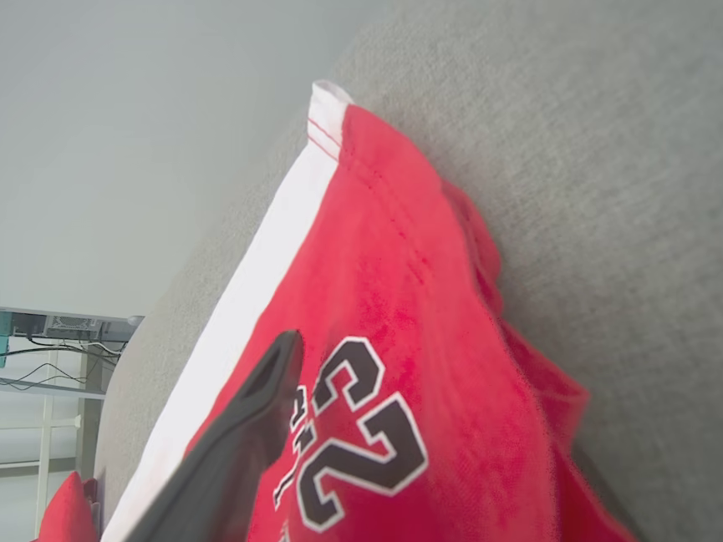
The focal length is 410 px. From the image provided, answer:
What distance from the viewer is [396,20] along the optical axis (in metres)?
0.198

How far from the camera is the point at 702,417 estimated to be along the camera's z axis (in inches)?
2.65

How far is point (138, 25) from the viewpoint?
39.2 centimetres

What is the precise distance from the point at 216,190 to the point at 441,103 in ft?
1.751

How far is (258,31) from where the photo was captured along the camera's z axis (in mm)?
409

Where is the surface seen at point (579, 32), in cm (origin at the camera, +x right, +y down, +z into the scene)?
(6.2, -6.8, 11.2)

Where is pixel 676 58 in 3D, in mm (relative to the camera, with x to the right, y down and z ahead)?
(72, -49, 88)

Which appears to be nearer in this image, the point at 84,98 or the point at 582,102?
the point at 582,102

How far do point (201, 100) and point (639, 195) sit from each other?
1.626ft

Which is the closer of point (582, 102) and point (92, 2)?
point (582, 102)

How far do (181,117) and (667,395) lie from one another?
54.5 cm

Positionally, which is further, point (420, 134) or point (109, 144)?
point (109, 144)

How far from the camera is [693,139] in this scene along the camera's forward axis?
0.081 meters

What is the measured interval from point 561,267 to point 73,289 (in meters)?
0.891

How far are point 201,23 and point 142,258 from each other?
0.459m

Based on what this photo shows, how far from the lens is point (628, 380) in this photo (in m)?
0.078

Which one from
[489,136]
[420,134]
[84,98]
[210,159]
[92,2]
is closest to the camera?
[489,136]

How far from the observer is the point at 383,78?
195 millimetres

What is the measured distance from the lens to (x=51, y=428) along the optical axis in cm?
154.8

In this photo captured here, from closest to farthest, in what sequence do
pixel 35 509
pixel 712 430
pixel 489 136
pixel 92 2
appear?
1. pixel 712 430
2. pixel 489 136
3. pixel 92 2
4. pixel 35 509

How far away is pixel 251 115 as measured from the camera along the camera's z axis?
1.656 ft

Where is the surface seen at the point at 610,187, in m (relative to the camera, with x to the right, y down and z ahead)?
(0.057, -0.019, 0.092)

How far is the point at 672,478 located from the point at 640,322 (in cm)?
2.8
